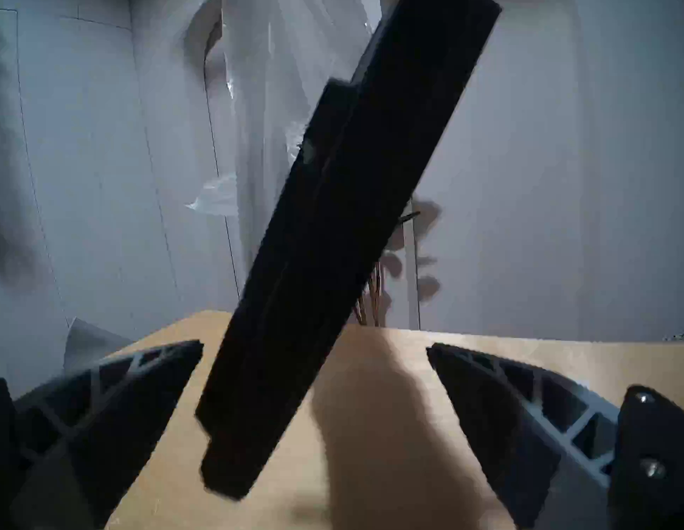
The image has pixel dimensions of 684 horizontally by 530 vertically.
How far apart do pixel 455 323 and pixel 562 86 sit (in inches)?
48.31

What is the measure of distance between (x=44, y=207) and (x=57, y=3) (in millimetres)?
1225

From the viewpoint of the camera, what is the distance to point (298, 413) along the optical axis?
381 mm

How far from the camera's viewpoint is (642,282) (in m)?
1.27

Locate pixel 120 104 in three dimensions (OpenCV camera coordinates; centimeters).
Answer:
(-141.6, -103.0, 193.1)

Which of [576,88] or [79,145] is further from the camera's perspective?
[79,145]

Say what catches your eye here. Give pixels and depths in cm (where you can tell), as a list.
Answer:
- wooden worktop (429, 462): 29.7 cm
- black keyboard (336, 213)

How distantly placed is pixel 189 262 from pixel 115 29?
5.388ft

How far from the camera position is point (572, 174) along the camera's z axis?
142.6 centimetres

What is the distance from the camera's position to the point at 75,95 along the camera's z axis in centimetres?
166.5

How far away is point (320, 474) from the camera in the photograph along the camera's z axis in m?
0.29

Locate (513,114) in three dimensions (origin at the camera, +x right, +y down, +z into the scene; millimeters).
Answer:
(771, -664, 1465)

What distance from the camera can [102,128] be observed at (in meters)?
1.85

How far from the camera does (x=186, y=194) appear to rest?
2151mm

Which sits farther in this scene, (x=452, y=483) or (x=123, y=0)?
(x=123, y=0)

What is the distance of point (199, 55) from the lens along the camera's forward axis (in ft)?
6.52

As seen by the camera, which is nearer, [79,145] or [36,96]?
[36,96]

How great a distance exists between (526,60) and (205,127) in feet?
6.12
